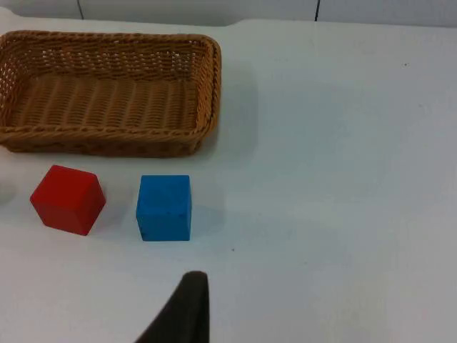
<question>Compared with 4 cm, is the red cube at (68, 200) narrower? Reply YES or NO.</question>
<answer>NO</answer>
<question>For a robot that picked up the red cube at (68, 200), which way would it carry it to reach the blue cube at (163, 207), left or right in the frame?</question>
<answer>right</answer>
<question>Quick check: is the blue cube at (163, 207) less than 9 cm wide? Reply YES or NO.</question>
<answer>YES</answer>
